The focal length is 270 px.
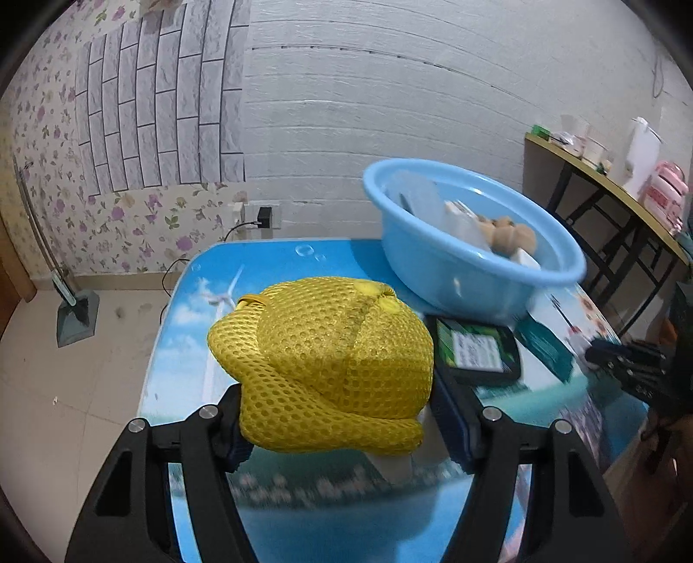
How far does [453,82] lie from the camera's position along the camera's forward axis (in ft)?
1.774

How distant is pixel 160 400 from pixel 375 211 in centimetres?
80.0

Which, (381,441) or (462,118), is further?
(462,118)

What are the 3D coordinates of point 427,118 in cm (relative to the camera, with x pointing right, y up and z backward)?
(22.8, 49.3, -62.5)

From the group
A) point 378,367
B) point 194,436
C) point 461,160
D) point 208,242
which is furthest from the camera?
point 208,242

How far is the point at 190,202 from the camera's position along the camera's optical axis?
0.713 m

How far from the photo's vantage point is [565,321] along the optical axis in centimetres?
26.3

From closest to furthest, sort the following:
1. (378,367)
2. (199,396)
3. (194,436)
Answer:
1. (194,436)
2. (378,367)
3. (199,396)

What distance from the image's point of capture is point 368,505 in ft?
0.400

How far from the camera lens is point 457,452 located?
6.7cm

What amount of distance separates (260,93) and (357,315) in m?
0.719

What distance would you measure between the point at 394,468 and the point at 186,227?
0.942 metres

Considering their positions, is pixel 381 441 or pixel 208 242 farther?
pixel 208 242

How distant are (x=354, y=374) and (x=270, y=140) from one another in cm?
73.6

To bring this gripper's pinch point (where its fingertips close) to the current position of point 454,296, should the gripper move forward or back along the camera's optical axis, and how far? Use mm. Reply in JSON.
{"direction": "forward", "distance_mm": 85}

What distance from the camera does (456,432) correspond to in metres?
0.070

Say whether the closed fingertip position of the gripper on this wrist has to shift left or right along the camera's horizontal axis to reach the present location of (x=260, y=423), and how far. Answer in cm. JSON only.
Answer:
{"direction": "left", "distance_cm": 2.6}

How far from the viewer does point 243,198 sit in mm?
742

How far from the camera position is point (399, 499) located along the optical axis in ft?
0.411

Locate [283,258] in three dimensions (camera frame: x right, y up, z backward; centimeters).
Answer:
(-7.3, 3.5, -29.0)

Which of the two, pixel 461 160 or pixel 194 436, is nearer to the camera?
pixel 194 436

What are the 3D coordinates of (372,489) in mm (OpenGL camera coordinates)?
(15, -123, -130)

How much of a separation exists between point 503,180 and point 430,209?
0.762 meters

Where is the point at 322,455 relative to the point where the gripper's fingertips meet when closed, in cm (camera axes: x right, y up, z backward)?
(-1.6, -7.1, -1.4)

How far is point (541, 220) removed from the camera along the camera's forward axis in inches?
10.84

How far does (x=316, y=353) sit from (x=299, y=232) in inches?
32.22

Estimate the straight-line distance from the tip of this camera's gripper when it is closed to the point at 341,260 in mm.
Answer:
178
